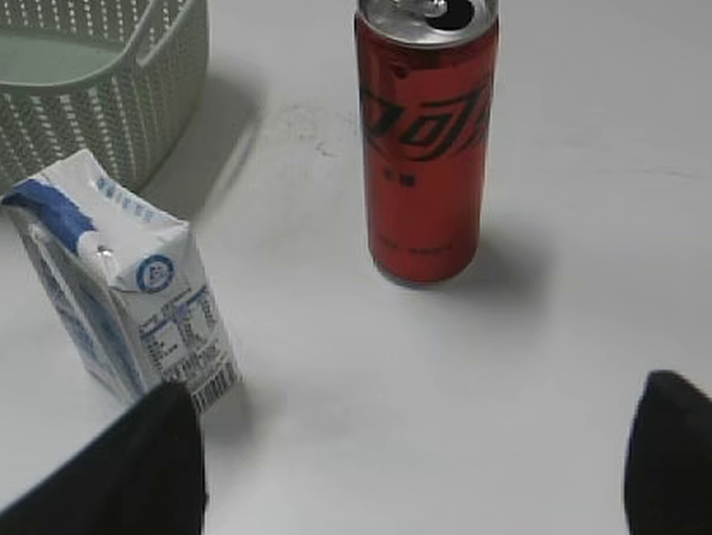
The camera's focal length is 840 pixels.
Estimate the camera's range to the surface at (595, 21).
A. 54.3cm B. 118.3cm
A.
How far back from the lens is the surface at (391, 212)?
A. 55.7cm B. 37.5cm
B.
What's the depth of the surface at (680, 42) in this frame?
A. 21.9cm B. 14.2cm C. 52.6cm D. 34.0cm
C.
